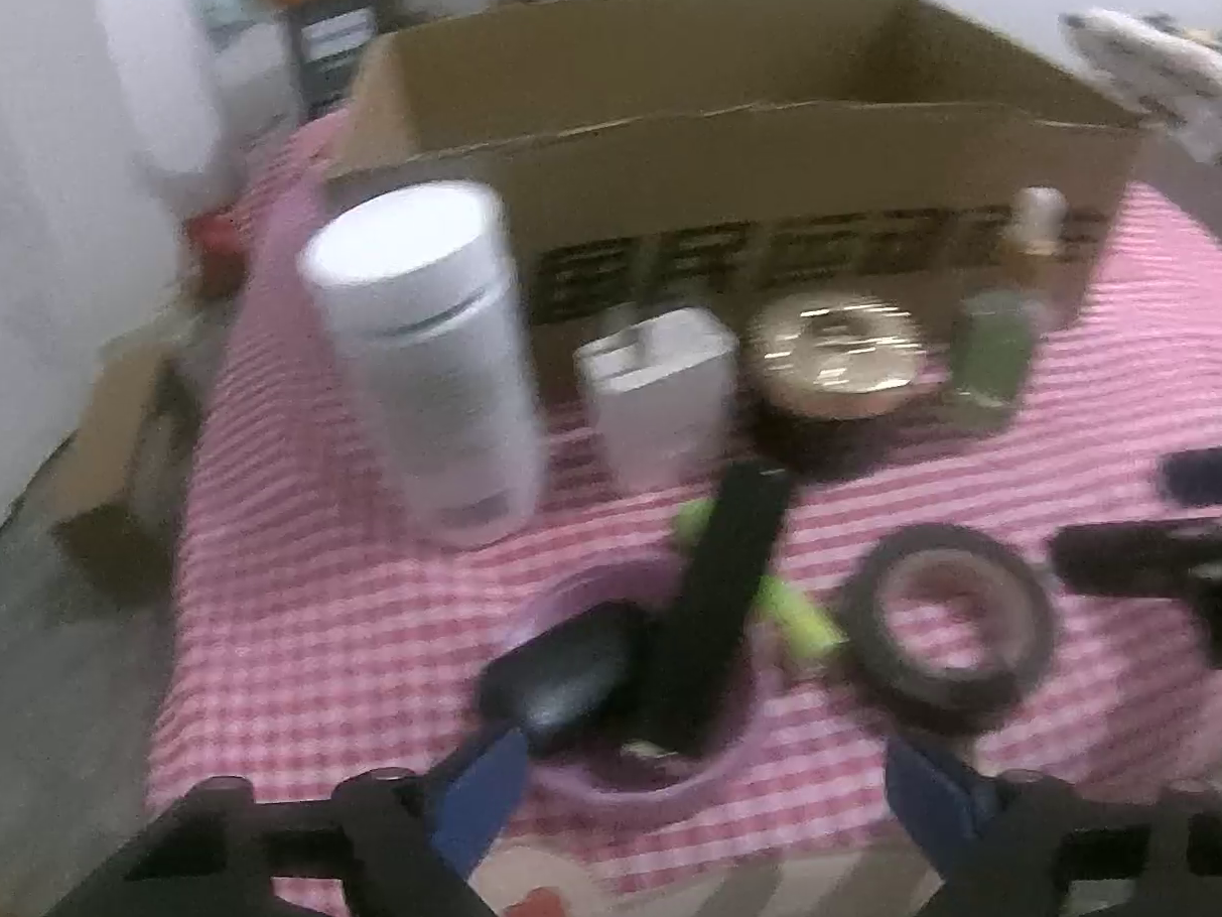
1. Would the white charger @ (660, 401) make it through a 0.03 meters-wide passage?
Nope
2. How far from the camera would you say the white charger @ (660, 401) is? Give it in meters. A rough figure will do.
0.23 meters
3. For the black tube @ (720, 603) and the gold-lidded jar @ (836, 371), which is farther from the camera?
The gold-lidded jar
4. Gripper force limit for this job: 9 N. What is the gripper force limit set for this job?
9 N
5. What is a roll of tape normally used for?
It is used for sticking, sealing or wrapping things.
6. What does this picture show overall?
A blurry view past two gripper fingers of a table with a pink checked cloth, holding a cardboard box, a white lidded container, a roll of tape, a purple bowl-like container with dark items in it, and other small objects.
